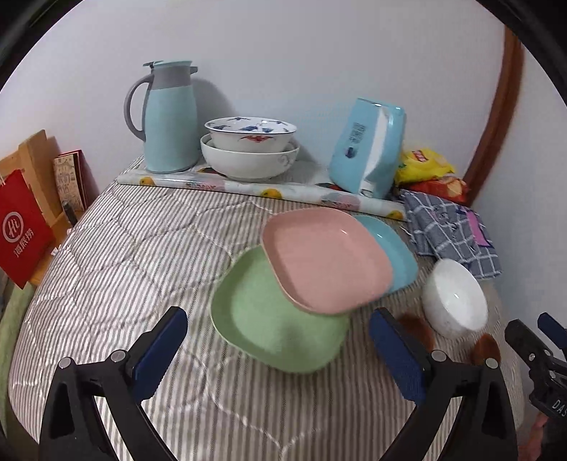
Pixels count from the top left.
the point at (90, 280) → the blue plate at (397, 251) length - 0.469 meters
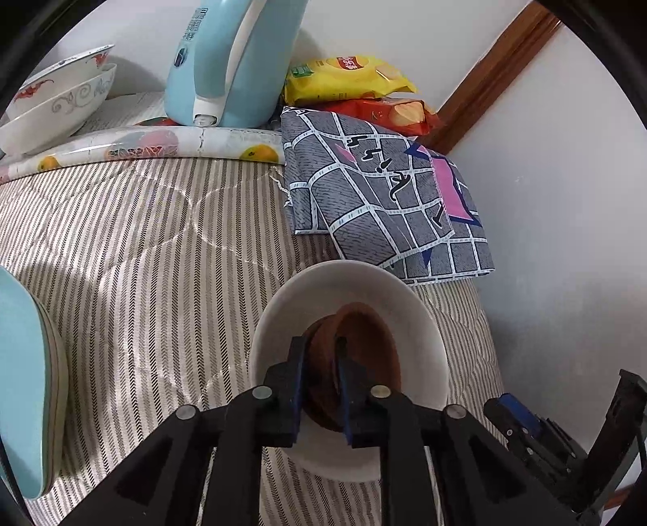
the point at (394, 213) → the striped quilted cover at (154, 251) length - 0.210 meters
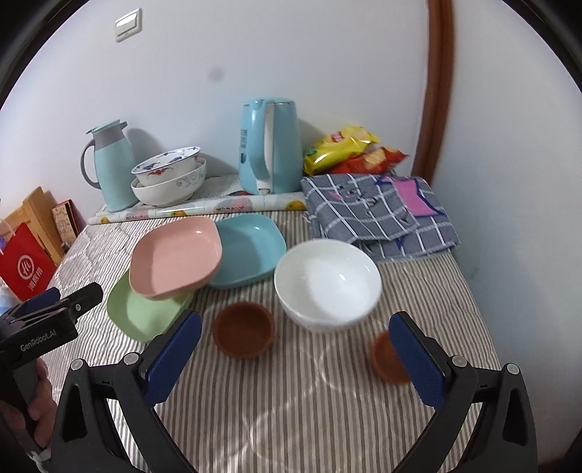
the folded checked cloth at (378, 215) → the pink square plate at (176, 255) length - 0.340 meters
